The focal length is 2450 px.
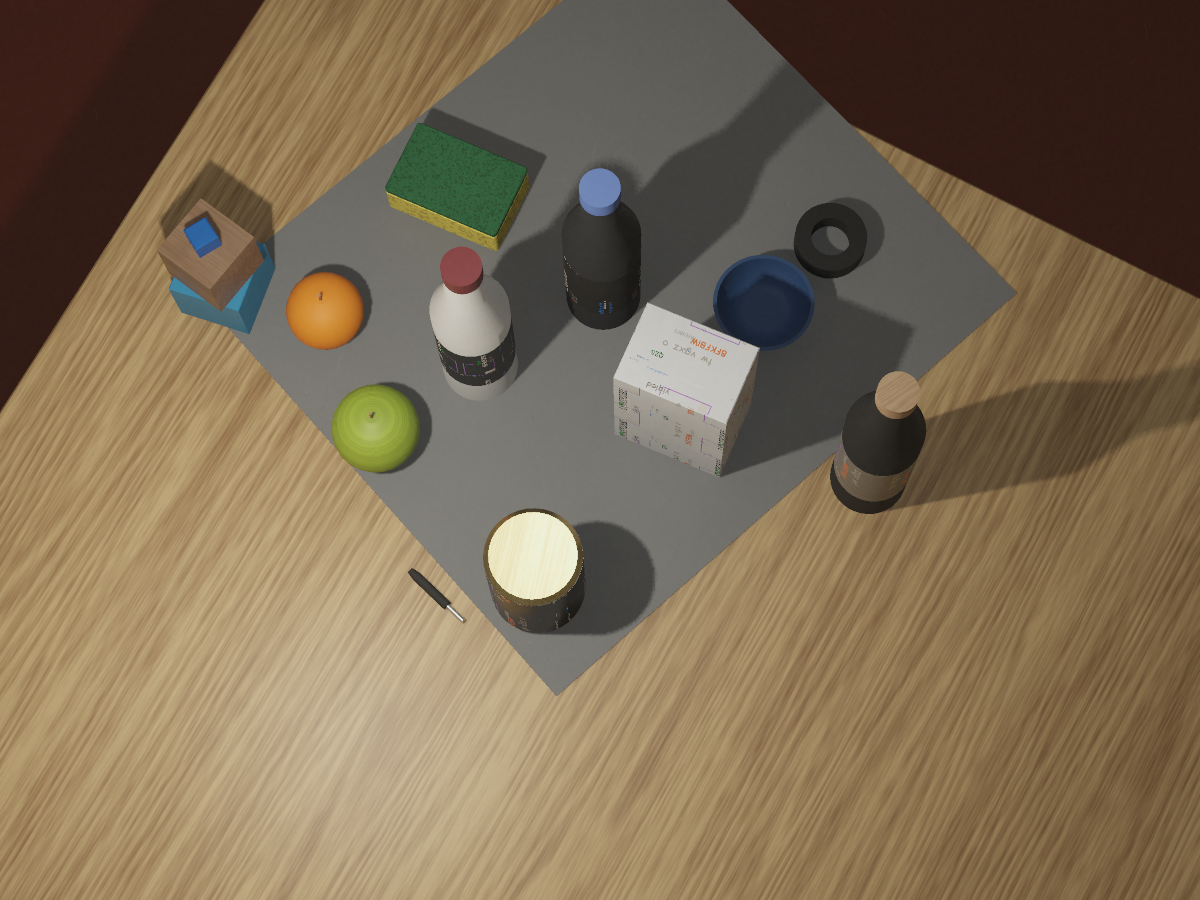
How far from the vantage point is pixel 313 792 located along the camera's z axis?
1874 mm

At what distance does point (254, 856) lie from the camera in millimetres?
1862

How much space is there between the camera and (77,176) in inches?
119.05

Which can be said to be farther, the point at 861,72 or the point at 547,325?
the point at 861,72

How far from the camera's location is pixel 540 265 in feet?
6.51

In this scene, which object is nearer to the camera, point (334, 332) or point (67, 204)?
point (334, 332)

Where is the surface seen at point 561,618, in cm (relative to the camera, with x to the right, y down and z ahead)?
(-2.9, 12.9, 187.2)

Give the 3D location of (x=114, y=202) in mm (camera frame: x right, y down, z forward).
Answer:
(-596, -304, 3014)

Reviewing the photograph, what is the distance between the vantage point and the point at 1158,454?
1.94m

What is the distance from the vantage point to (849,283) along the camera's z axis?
1.98 metres

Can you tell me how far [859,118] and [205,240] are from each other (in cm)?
135.3

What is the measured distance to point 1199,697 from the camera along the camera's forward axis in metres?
1.89

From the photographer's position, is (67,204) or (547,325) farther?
(67,204)

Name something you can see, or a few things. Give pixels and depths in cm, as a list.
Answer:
- box (684, 389): 179.7 cm
- bottle (602, 254): 182.1 cm

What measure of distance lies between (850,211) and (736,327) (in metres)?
0.13

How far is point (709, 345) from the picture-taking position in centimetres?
180.6

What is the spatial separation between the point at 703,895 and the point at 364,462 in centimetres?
42.0

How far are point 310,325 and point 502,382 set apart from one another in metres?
0.16
